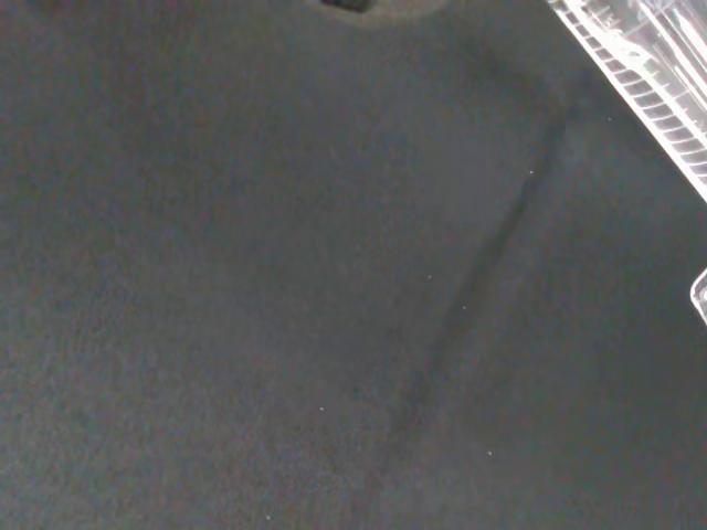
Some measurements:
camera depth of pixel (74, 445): 238 mm.
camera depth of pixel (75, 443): 238 mm.
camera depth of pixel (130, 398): 242 mm.
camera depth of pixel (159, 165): 243 mm.
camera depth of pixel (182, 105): 244 mm.
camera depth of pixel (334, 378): 261 mm.
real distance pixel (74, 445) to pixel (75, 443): 1 mm.
